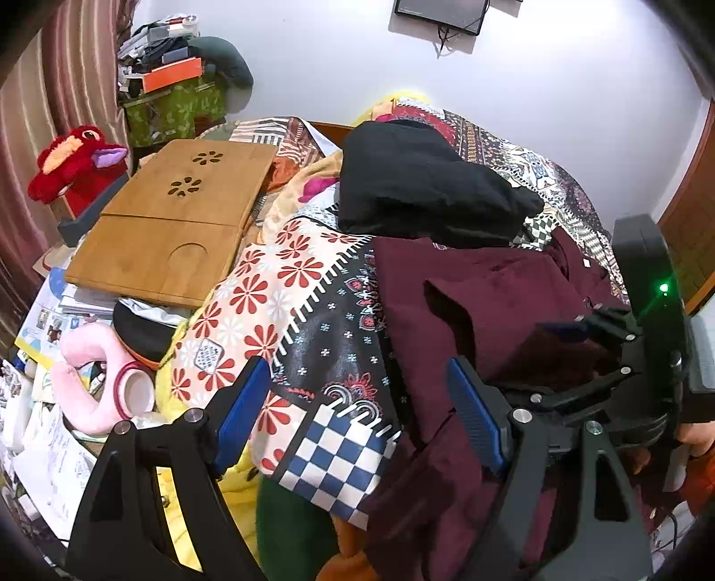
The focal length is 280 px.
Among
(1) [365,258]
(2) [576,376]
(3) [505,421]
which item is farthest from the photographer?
(1) [365,258]

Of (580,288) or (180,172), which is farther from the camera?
(180,172)

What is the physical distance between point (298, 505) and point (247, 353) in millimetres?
132

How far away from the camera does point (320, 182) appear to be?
0.467m

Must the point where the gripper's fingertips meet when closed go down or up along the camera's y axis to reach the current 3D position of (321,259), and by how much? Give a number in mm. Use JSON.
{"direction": "up", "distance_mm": 62}

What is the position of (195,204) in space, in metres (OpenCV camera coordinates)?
(-0.304, -0.160, 0.434)

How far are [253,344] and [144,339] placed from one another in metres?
0.230

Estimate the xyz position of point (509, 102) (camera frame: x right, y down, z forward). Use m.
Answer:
(0.800, -0.984, 1.030)

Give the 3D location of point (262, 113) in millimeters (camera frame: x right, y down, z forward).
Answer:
(-551, -1018, 1281)

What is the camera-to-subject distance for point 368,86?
113.0 centimetres

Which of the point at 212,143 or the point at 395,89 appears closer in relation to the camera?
the point at 212,143

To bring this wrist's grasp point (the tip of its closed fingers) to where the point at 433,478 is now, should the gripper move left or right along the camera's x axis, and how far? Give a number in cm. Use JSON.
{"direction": "right", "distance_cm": 4.5}

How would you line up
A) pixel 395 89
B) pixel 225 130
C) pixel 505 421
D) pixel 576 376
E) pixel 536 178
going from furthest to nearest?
pixel 395 89 → pixel 225 130 → pixel 536 178 → pixel 576 376 → pixel 505 421

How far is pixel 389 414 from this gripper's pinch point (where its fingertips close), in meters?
0.076

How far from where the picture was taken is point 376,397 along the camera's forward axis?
0.184 meters

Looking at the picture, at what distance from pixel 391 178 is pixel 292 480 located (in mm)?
309

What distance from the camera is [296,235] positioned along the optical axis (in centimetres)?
29.8

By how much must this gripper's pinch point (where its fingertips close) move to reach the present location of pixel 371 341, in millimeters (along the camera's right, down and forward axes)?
(11, 6, 80)

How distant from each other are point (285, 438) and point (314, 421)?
0.026 m

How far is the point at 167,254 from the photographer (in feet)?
1.169

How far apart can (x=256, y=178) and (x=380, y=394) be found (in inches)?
20.45

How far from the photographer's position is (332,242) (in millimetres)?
277

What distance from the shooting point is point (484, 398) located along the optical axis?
0.255 feet

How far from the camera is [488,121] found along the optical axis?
1.151 meters

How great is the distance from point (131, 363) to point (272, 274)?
0.875 feet

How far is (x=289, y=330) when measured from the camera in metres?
0.205

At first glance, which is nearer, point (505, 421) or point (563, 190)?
point (505, 421)
